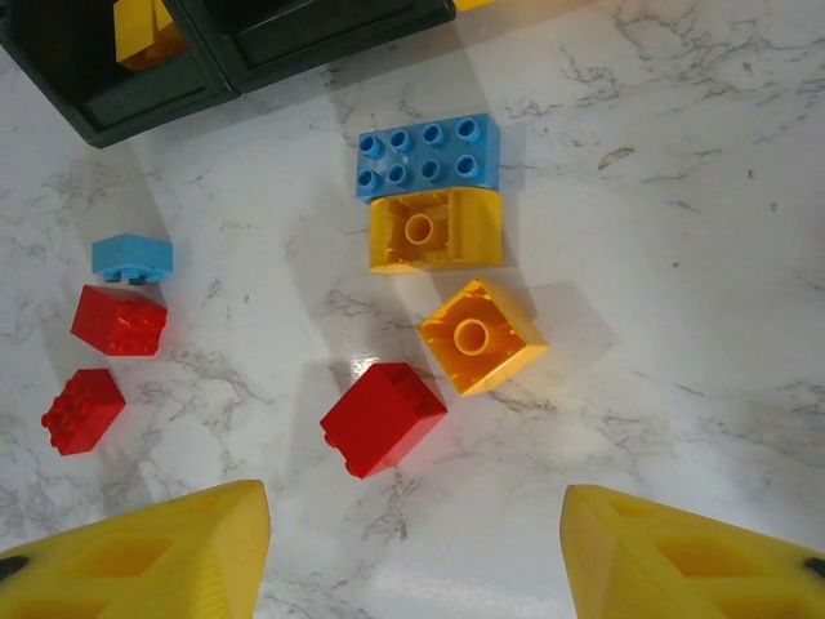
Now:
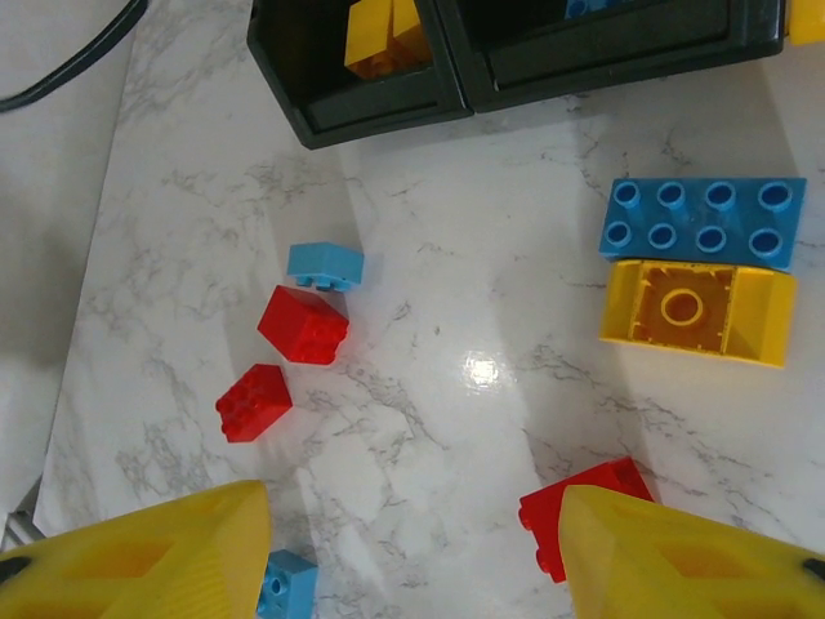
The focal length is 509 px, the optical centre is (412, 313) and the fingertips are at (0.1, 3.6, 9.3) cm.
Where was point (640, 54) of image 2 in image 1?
[354, 27]
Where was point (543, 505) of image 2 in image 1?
[338, 419]
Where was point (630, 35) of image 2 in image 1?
[344, 11]
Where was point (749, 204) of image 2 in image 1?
[451, 138]
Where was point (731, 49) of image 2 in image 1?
[419, 17]
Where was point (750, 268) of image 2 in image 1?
[459, 188]
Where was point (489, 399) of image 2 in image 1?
[297, 348]
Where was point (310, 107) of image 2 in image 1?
[87, 106]
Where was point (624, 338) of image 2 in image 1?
[382, 264]
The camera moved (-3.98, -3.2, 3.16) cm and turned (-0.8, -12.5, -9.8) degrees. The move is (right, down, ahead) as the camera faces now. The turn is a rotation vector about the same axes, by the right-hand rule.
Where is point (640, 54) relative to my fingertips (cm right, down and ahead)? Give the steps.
In image 1: (354, 27)
Lens distortion: small
Without the rotation = (354, 27) rotated by (0.8, 12.5, 9.8) degrees = (516, 19)
Shift in x = 516 − 640 = -124 px
Pixels from centre = 516 − 412 = 104 px
Depth = (focal length × move right − pixels from centre × move ahead) / shift = (509 × (-3.98) − 104 × 3.16) / (-124) = (-2025.82 − 328.64) / (-124) = -2354.46 / (-124) = 19.0 cm
Right of the camera ≈ 8.6 cm
Down from the camera ≈ -9.8 cm
Offset = (right, down, depth) − fingertips = (8.6, -9.8, 19.0) − (0.1, 3.6, 9.3) = (8.5, -13.4, 9.7) cm
Would the fingertips close on that exact spot? no
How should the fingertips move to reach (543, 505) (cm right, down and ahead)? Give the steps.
In image 1: (338, 419)
Lens distortion: small
Without the rotation = (338, 419) rotated by (0.8, 12.5, 9.8) degrees = (433, 406)
Shift in x = 433 − 543 = -110 px
Pixels from centre = 433 − 412 = 21 px
Depth = (focal length × move right − pixels from centre × move ahead) / shift = (509 × (-3.98) − 21 × 3.16) / (-110) = (-2025.82 − 66.36) / (-110) = -2092.18 / (-110) = 19.0 cm
Right of the camera = (x − centre x) × depth / focal length = (543 − 412) × 19.0 / 509 = 4.9 cm
Down from the camera = (y − centre y) × depth / focal length = (505 − 313) × 19.0 / 509 = 7.2 cm
Offset = (right, down, depth) − fingertips = (4.9, 7.2, 19.0) − (0.1, 3.6, 9.3) = (4.8, 3.6, 9.7) cm
Would the fingertips close on that exact spot? no
